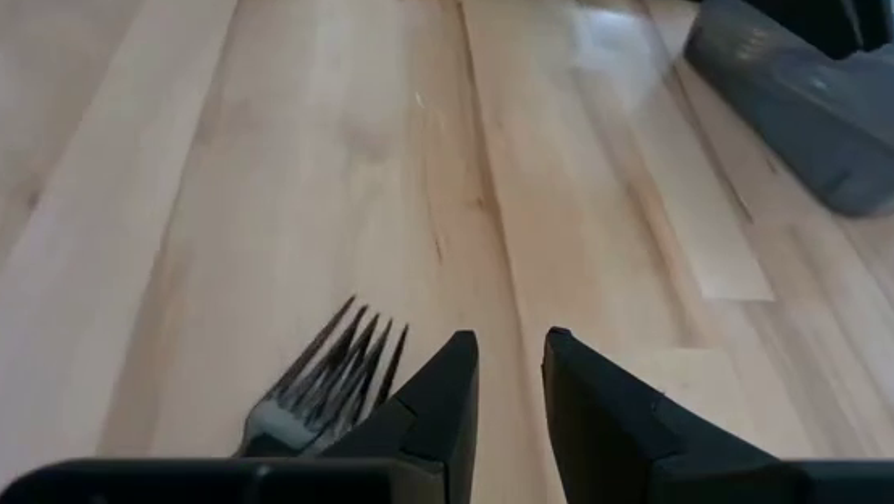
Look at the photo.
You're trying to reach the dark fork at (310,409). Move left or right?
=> Left
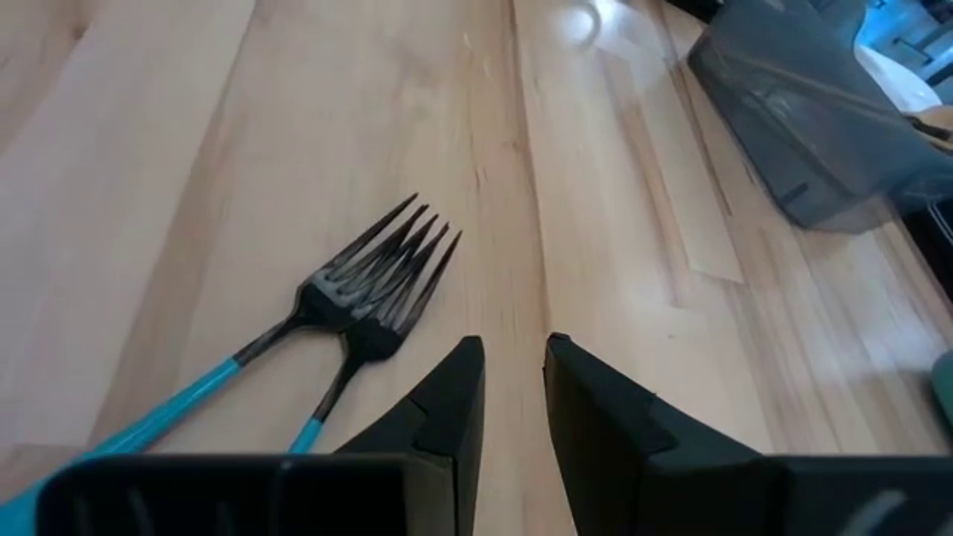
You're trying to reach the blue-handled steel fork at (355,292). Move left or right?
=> Left
